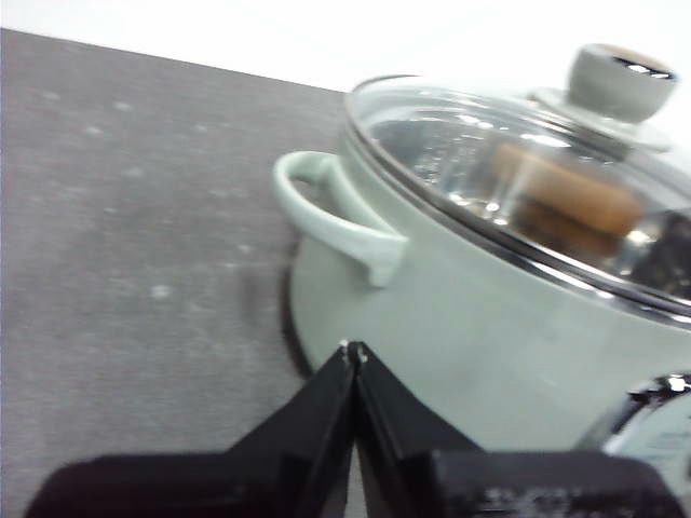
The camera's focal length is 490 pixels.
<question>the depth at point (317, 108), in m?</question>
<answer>0.670</answer>
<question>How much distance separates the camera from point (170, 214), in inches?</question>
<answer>14.6</answer>
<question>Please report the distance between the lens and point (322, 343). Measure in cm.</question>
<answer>23.9</answer>
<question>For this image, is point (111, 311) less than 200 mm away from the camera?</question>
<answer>no</answer>
